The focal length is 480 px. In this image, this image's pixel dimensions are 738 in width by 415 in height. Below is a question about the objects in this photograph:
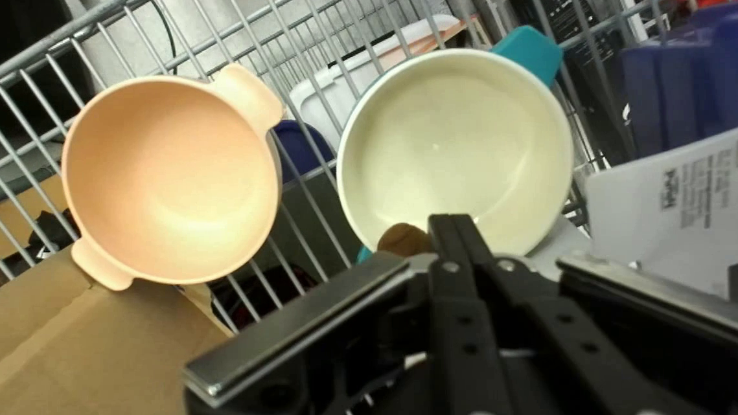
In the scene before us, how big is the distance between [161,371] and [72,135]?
0.14 metres

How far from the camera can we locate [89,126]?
0.850 ft

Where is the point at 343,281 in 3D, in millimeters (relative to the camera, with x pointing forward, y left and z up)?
(124, 7, -19)

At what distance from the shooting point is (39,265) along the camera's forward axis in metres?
0.27

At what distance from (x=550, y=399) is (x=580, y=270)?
4.9cm

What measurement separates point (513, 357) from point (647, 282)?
0.05 m

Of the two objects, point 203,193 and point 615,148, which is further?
point 615,148

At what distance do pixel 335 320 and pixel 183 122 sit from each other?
21.0 cm

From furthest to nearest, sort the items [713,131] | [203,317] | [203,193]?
[203,317]
[203,193]
[713,131]

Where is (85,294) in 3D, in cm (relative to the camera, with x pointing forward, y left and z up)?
(27.4, 16.2, -5.0)

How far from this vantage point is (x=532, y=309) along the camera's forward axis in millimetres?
106

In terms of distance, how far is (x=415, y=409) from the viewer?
81mm

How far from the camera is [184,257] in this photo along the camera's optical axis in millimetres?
290

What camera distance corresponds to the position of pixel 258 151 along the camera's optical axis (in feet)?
0.91

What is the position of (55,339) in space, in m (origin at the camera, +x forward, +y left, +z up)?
(0.246, 0.160, -0.068)

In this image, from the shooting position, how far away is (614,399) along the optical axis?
0.242ft

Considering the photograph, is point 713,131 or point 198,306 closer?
point 713,131

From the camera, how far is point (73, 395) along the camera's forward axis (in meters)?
0.24

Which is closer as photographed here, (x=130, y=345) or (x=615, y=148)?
(x=130, y=345)

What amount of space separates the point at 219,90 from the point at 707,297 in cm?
22.2

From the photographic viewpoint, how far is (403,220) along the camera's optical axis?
297 mm

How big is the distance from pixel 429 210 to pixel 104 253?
7.60 inches

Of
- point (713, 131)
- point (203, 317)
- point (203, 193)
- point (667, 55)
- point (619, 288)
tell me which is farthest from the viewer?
point (203, 317)
